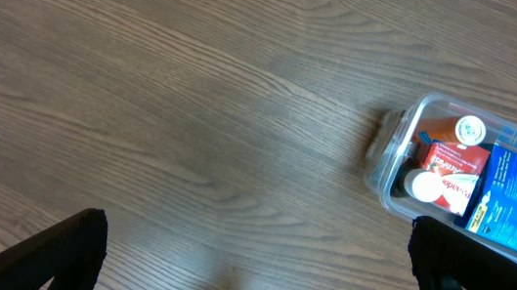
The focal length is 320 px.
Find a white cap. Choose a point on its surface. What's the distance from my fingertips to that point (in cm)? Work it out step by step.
Where the fingertips would meet: at (255, 227), depth ≈ 9.5 cm
White cap: at (424, 186), depth ≈ 30.6 cm
Ahead = object depth − fingertip depth = 30.6 − 9.5 = 21.1 cm
Right of the fingertips ≈ 16.2 cm
Down from the fingertips ≈ 3.6 cm
Total distance = √(ahead² + right² + down²) = √(21.1² + 16.2² + 3.6²) = 26.8 cm
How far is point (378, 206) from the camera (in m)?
0.42
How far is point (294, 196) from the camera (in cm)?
41.8
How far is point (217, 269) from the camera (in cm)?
41.3
